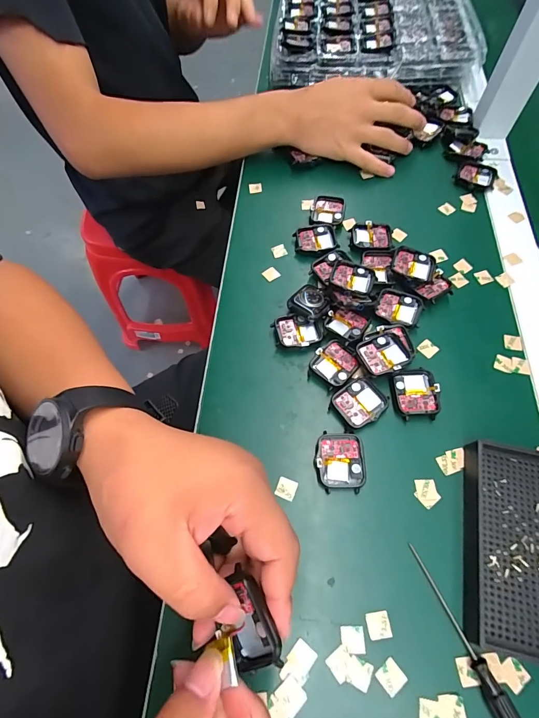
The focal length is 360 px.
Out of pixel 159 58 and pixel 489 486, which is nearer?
pixel 489 486

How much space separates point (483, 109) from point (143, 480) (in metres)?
0.581

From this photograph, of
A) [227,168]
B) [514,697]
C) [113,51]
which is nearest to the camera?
[514,697]

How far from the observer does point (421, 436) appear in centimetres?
31.0

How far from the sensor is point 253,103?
43.2 centimetres

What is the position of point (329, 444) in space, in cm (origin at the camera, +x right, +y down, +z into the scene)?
(5.0, 7.1, 30.2)

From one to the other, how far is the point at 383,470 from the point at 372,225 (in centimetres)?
26.5

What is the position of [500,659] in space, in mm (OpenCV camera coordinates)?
(155, 201, 243)

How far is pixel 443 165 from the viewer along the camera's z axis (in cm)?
46.2

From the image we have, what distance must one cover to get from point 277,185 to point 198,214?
0.272 meters

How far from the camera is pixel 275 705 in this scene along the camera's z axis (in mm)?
235

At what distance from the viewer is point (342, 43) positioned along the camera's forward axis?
518 millimetres

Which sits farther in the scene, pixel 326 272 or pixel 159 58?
pixel 159 58

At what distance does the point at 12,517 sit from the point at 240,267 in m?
0.304

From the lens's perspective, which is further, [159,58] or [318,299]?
[159,58]

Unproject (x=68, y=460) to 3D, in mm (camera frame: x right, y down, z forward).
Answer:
(-109, 55, 196)

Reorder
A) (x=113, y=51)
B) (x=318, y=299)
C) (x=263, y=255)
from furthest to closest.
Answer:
1. (x=113, y=51)
2. (x=263, y=255)
3. (x=318, y=299)

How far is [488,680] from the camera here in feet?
0.753

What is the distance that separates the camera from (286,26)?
1.764 feet

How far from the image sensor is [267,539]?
0.589ft

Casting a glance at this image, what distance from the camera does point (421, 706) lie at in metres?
0.234

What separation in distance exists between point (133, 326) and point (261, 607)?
973 mm

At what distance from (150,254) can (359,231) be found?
1.525 feet
